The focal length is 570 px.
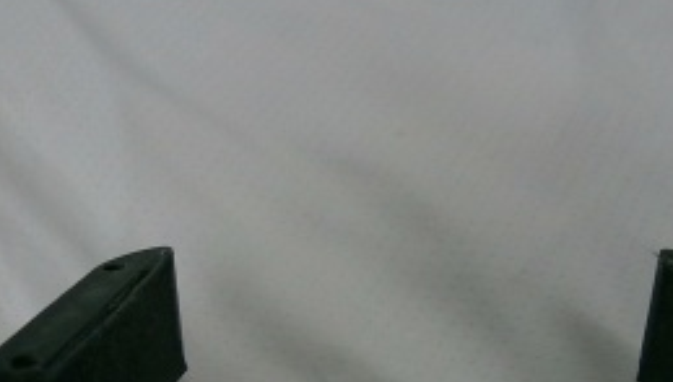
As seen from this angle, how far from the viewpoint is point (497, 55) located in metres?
0.195

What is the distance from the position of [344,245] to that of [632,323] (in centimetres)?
8.6

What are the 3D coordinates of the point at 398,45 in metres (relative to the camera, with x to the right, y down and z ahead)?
(0.022, -0.050, 0.201)

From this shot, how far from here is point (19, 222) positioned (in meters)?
0.184

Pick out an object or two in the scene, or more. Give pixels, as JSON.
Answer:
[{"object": "white fabric", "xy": [393, 185]}]

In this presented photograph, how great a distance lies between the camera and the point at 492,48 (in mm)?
197

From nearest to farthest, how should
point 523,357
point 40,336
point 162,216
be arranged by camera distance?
point 40,336 < point 523,357 < point 162,216

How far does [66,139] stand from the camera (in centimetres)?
19.2

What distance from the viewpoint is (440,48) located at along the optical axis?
0.199 meters

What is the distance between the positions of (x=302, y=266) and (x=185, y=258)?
0.036 metres

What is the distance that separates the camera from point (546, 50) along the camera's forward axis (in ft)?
0.635

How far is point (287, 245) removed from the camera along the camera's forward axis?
171 millimetres

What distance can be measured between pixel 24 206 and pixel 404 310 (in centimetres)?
12.6

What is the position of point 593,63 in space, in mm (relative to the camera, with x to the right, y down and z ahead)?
(86, -42, 189)

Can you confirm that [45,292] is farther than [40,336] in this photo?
Yes

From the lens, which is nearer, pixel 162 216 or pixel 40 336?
pixel 40 336

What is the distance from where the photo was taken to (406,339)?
158 mm

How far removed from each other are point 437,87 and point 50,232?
0.439 ft
